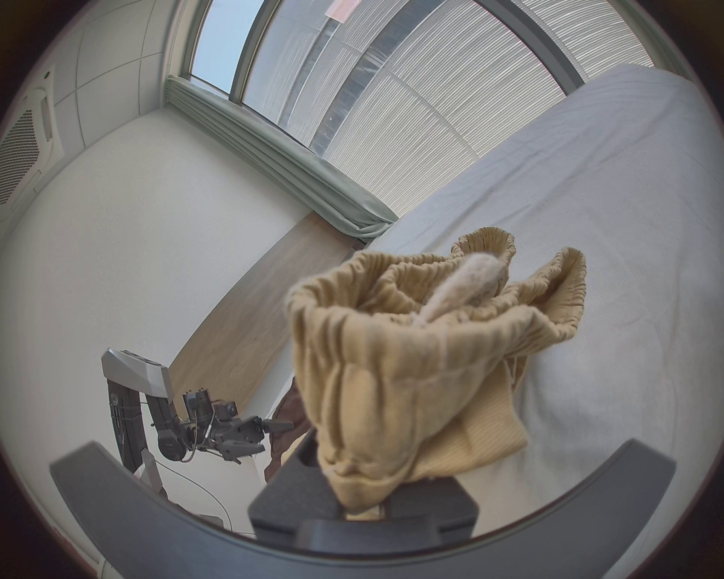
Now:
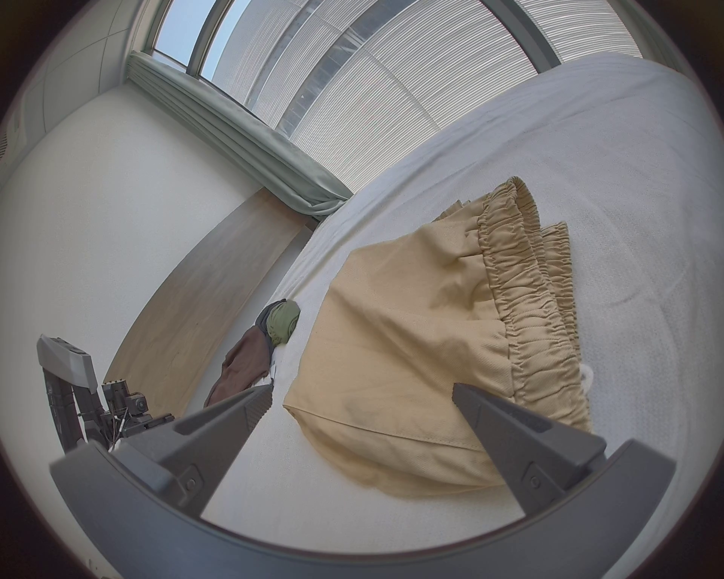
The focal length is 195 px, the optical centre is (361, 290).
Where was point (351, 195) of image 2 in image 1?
[396, 218]
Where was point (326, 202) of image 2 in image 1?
[373, 225]
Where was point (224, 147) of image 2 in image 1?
[274, 173]
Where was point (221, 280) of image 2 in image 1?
[278, 298]
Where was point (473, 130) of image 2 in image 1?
[517, 164]
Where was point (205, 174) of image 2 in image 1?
[257, 198]
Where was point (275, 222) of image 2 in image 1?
[325, 244]
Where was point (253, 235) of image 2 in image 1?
[306, 256]
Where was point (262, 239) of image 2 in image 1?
[314, 260]
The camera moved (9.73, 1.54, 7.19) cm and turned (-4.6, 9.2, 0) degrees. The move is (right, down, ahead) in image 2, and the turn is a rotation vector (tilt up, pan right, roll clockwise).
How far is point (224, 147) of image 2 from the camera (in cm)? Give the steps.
In image 1: (274, 173)
Lens distortion: too large to triangulate
Depth by eye ~ 91.3 cm
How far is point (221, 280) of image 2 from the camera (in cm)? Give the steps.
In image 1: (278, 298)
Lens distortion: too large to triangulate
Depth by eye ~ 84.7 cm
